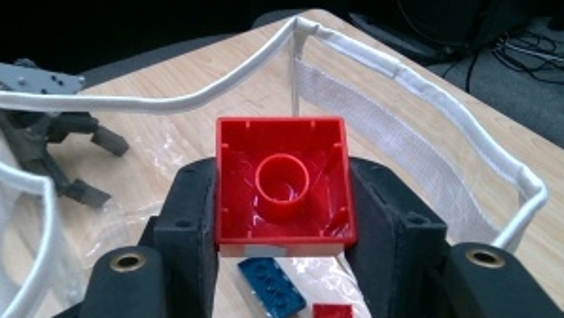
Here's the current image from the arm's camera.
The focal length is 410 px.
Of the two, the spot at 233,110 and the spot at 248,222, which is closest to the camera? the spot at 248,222
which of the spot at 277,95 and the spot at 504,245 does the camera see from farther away the spot at 277,95
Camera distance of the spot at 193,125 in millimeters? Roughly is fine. 511 mm
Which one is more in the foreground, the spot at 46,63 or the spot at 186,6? the spot at 46,63
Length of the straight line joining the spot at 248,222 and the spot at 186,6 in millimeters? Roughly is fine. 1532 mm
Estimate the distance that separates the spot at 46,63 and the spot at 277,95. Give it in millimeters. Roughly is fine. 1075 mm
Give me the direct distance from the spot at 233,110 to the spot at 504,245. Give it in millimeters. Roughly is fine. 412 mm
